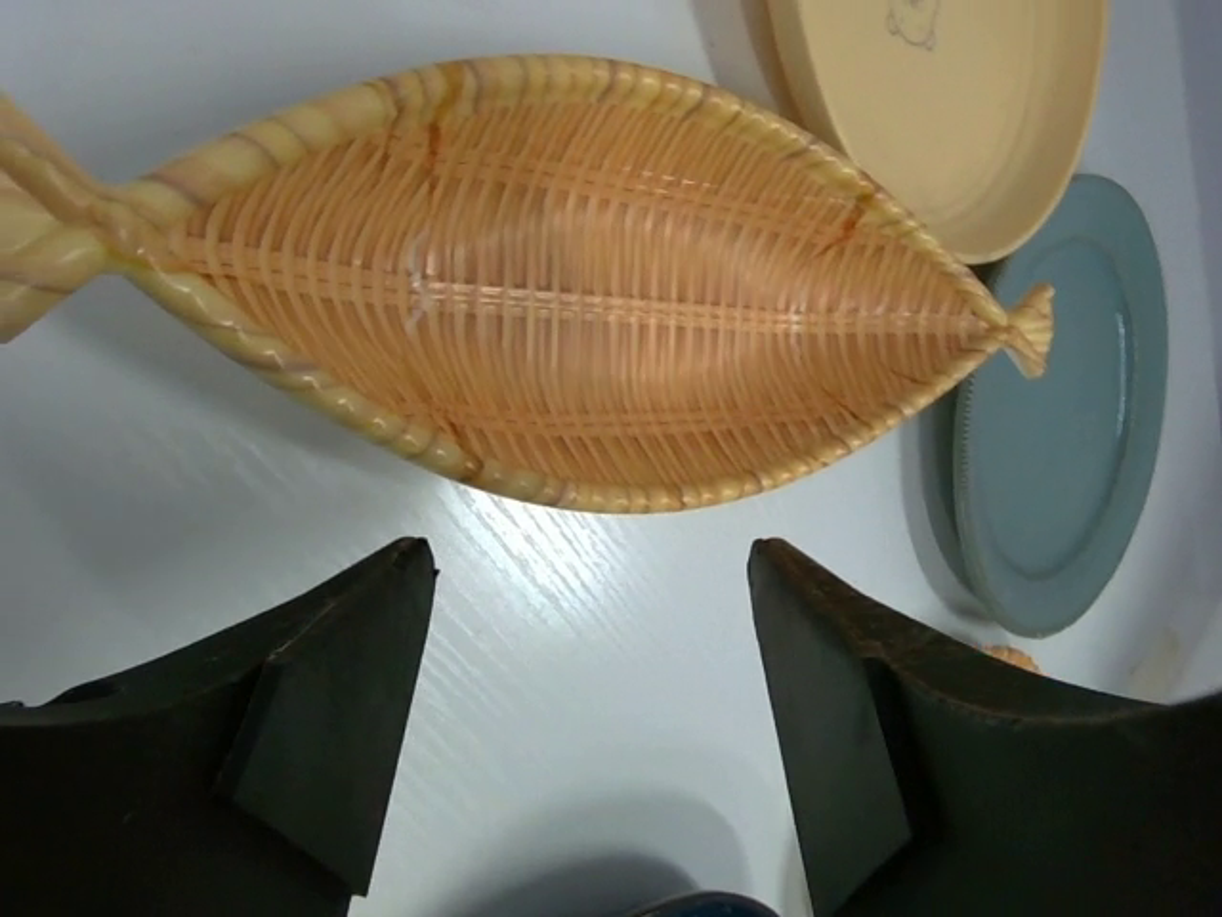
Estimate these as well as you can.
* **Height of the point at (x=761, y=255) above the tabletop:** 1.9 cm.
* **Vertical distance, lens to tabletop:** 17.6 cm.
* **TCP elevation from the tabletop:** 5.5 cm.
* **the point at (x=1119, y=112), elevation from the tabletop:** 0.0 cm.
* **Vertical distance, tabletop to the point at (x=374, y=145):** 3.5 cm.
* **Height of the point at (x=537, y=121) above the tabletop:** 2.9 cm.
